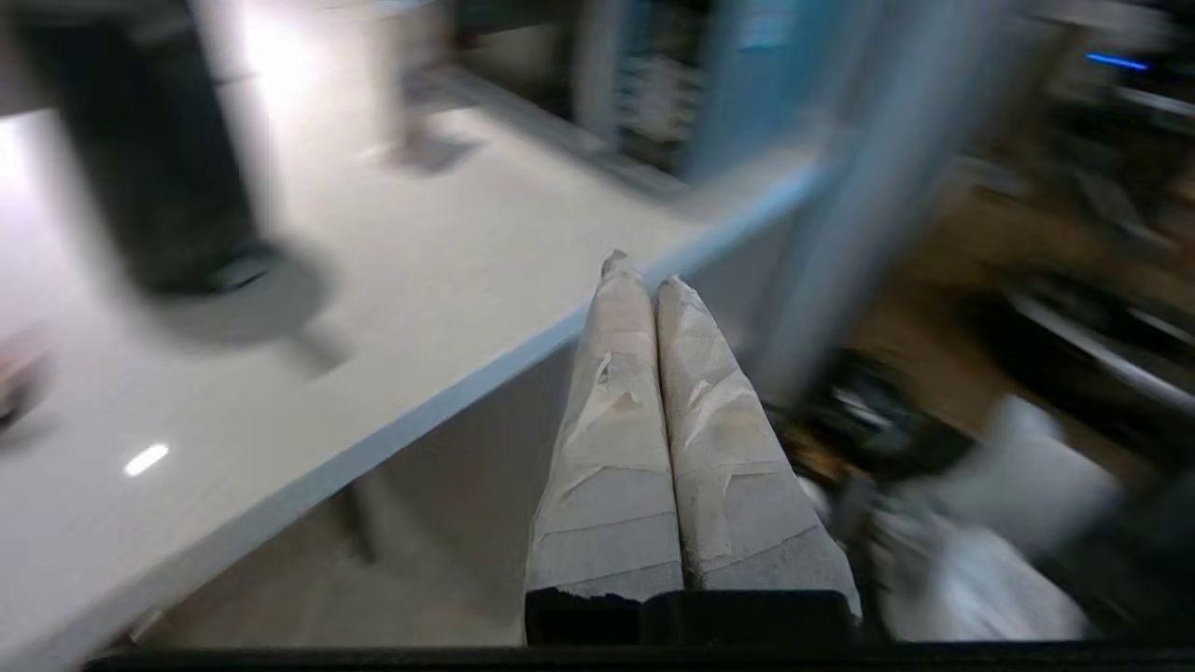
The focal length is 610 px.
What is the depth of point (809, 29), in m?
0.682
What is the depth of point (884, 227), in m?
0.865
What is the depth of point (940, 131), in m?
0.763
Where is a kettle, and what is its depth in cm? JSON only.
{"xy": [154, 150], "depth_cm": 41.9}
